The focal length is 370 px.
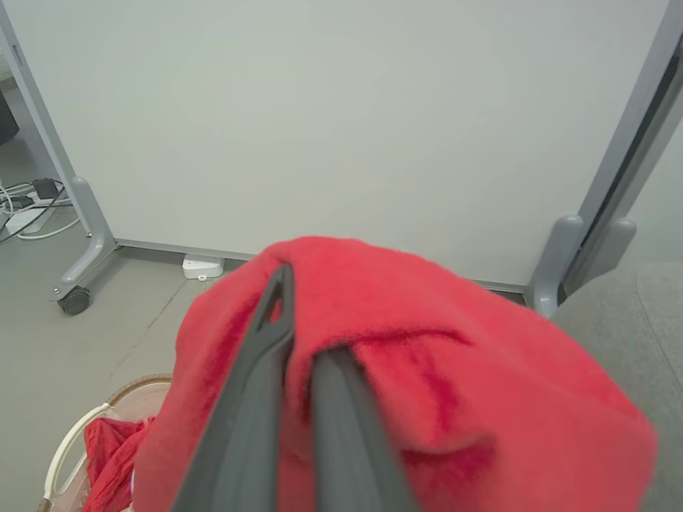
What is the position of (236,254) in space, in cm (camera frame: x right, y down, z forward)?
(-23.3, -0.4, 79.0)

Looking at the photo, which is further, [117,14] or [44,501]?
[117,14]

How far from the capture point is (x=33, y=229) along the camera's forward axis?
976 mm

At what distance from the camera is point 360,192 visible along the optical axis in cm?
64.9

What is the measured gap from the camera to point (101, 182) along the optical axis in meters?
0.72

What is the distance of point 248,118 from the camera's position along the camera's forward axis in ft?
1.94

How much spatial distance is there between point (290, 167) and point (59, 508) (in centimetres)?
56.5

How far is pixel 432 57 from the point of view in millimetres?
504

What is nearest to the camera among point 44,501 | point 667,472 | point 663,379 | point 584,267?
point 667,472

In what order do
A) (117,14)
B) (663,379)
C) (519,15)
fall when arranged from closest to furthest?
1. (663,379)
2. (519,15)
3. (117,14)

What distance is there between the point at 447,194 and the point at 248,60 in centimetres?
38.0

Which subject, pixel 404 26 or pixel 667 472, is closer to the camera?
pixel 667 472

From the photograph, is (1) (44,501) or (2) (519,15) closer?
(1) (44,501)

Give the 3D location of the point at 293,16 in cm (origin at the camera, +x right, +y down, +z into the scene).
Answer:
(-6.6, -33.0, 49.1)

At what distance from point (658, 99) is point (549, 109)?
13.2cm

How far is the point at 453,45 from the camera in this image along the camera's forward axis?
1.613 feet

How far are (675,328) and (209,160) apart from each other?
0.66m

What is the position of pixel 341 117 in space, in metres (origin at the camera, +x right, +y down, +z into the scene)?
(-0.001, -0.216, 0.570)

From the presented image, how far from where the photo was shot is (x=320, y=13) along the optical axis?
48.6cm

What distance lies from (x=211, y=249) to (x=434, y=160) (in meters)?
0.50

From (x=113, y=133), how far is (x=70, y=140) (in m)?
0.11

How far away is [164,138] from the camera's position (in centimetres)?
63.4

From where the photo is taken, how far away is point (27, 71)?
0.58 m
